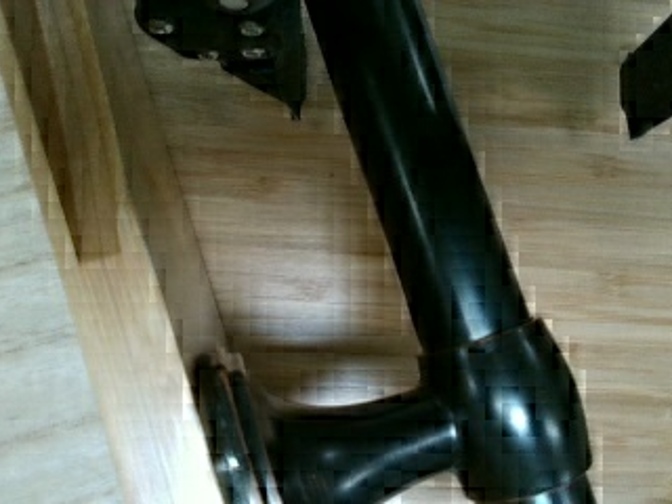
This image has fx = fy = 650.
Q: Estimate how far from the lens the point at (584, 183) is.
A: I'd estimate 20.2 centimeters.
Q: Estimate how far from the lens the point at (213, 110) is.
A: I'd estimate 19.7 centimeters.
Q: Estimate how far from the lens the point at (519, 370) is.
A: I'd estimate 12.2 centimeters.
